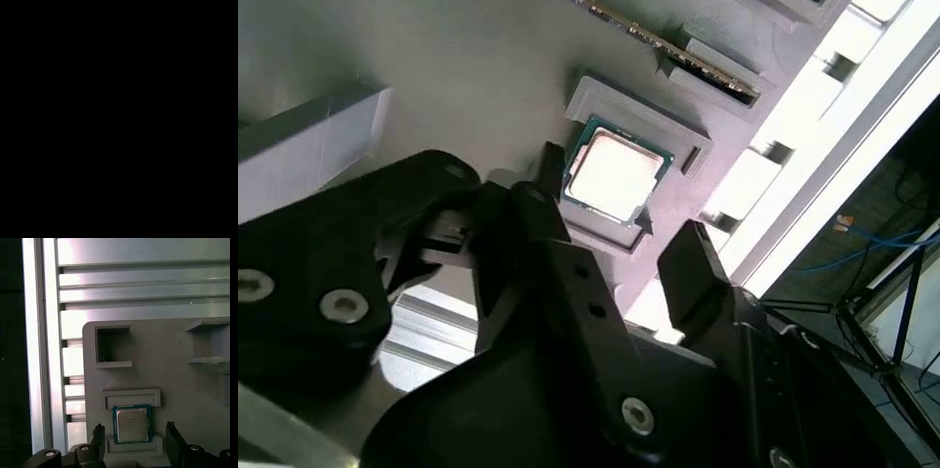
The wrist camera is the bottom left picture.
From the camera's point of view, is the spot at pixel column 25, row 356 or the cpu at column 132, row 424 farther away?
The spot at pixel column 25, row 356.

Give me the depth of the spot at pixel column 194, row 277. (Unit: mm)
~206 mm.

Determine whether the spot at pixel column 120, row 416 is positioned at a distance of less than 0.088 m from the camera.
No.

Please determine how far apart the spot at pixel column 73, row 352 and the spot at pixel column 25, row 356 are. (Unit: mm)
~968 mm.

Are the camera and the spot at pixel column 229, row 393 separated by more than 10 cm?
Yes.

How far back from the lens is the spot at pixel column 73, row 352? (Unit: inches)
~8 in.

